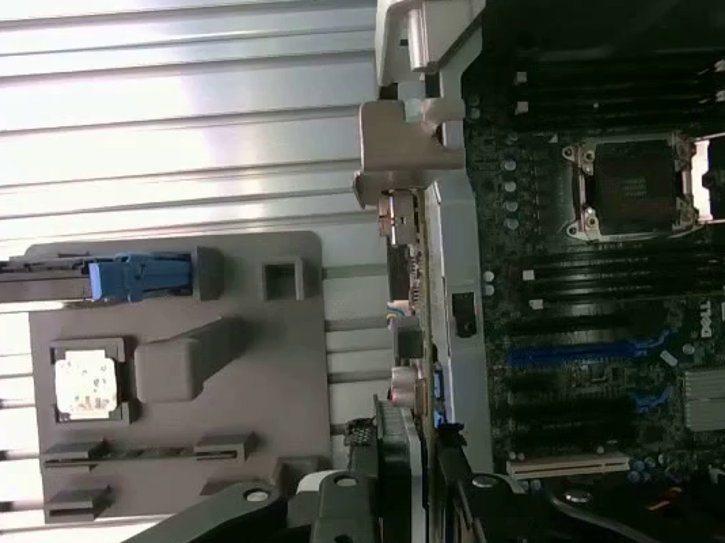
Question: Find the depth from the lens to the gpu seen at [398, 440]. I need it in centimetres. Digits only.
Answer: 13.9

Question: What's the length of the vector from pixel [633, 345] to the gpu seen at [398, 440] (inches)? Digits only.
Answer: 12.0

